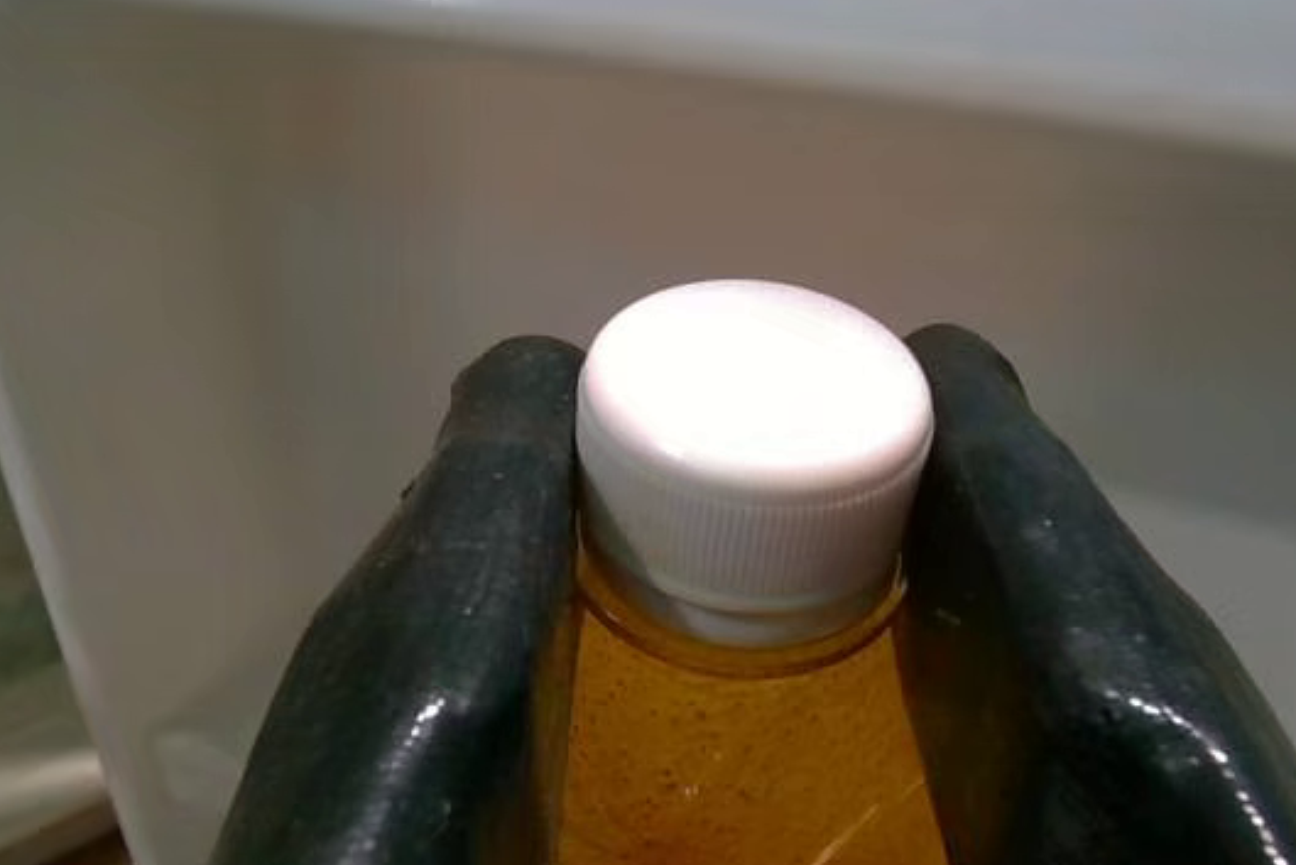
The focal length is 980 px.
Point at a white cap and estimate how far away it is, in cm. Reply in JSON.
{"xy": [755, 420], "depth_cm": 7.2}
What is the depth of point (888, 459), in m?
0.072
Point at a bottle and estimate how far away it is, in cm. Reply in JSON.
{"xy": [745, 792], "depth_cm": 8.7}
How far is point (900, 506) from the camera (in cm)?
7.4
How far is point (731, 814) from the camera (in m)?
0.089
